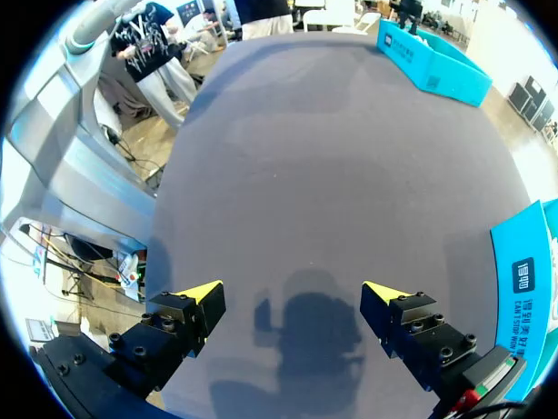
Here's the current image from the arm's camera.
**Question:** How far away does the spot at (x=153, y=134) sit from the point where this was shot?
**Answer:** about 176.6 centimetres

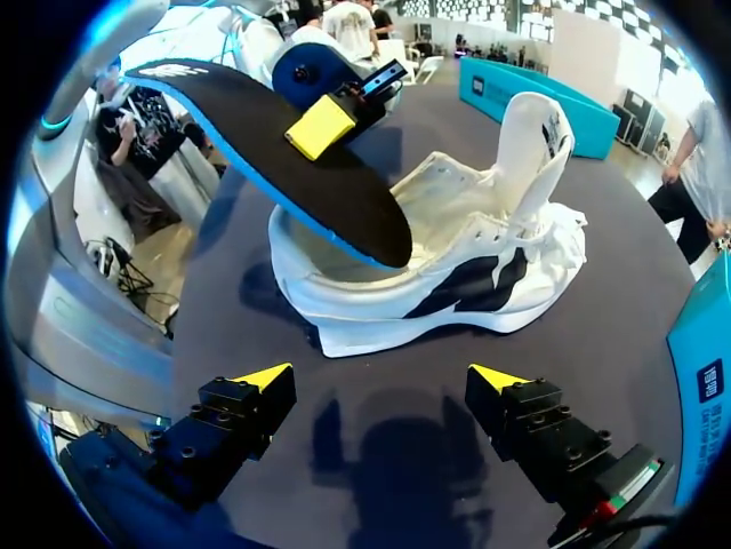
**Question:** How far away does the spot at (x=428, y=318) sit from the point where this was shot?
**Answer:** about 17.9 centimetres

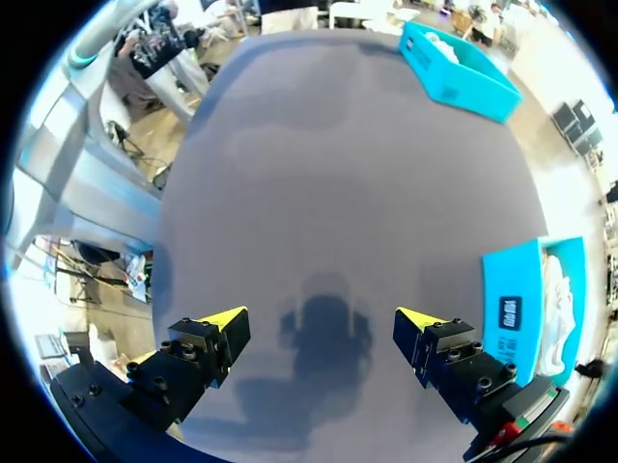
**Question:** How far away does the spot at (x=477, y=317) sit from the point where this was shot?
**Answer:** about 26.7 centimetres

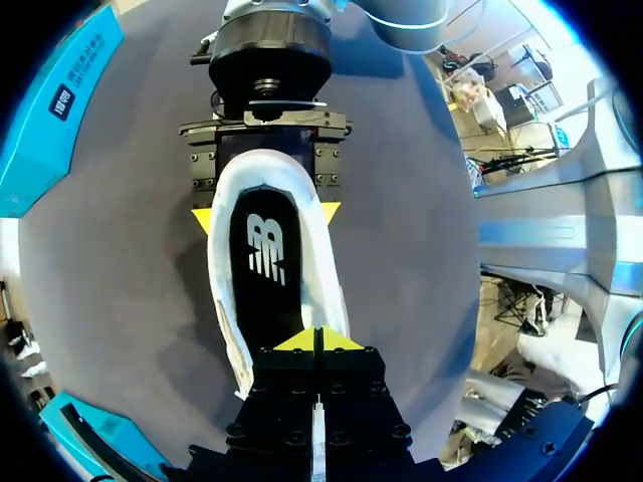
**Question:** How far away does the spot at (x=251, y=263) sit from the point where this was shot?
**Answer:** about 16.0 centimetres

